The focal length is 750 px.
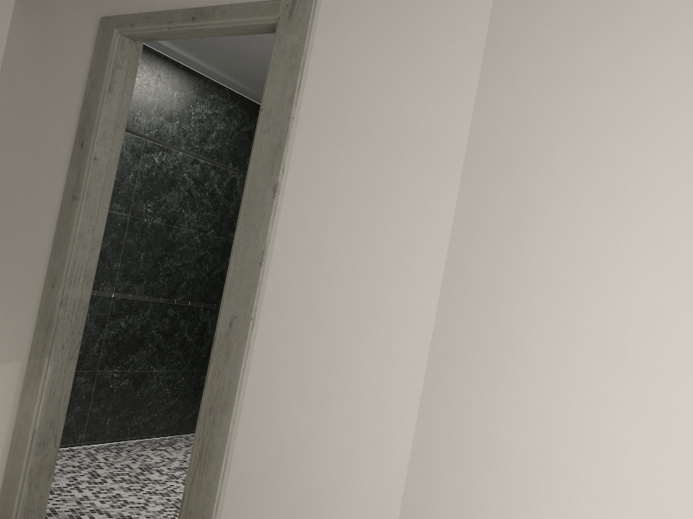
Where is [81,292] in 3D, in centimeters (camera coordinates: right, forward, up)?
(-128, 400, -17)

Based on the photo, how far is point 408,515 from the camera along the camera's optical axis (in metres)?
2.61

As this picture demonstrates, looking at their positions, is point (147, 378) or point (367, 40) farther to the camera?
point (147, 378)

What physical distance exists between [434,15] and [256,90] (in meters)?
3.60

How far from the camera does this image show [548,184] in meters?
2.45

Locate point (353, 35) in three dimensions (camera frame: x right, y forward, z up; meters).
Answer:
(0.03, 3.01, 0.88)

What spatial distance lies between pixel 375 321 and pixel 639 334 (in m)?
0.99

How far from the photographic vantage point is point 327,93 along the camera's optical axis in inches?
119

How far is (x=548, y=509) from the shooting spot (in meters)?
2.27

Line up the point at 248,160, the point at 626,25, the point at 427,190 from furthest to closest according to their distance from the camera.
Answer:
the point at 248,160, the point at 427,190, the point at 626,25

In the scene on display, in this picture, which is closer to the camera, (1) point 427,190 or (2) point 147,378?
(1) point 427,190

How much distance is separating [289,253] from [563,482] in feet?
4.50

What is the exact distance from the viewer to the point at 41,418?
3923mm

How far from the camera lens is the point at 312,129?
3.05m

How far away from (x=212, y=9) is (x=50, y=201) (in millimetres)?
1367

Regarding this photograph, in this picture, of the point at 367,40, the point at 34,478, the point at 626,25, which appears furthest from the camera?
the point at 34,478

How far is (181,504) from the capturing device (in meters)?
3.16

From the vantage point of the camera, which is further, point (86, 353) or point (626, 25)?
point (86, 353)

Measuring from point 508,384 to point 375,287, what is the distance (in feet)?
2.11

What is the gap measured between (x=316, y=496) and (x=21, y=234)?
93.0 inches

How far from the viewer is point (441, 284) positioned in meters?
2.67

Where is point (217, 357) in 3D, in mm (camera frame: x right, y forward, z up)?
(-509, 3152, -394)

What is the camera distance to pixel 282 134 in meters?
3.11
